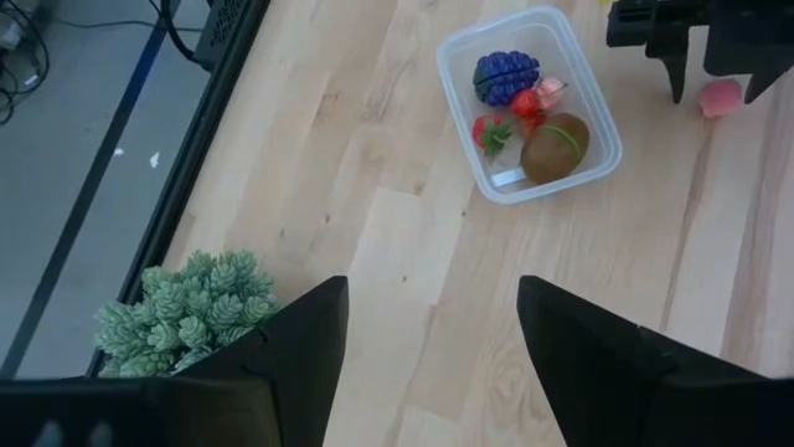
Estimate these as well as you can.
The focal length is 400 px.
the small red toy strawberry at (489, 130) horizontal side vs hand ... Right.
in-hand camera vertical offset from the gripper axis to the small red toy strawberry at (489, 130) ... Up: 1.2 cm.
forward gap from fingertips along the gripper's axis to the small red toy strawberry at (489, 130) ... 28.2 cm.
